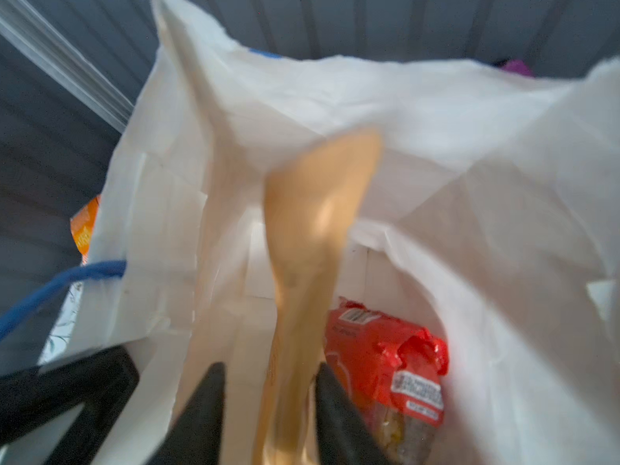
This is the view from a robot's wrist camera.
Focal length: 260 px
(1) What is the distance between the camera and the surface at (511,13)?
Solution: 27.7 centimetres
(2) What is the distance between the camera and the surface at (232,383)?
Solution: 24.8 centimetres
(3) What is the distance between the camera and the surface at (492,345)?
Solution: 17.1 centimetres
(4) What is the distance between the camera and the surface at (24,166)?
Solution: 36.8 centimetres
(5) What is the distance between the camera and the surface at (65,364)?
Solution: 6.9 centimetres
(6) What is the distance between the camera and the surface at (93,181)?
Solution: 47.7 centimetres
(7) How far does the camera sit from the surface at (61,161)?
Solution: 41.8 centimetres
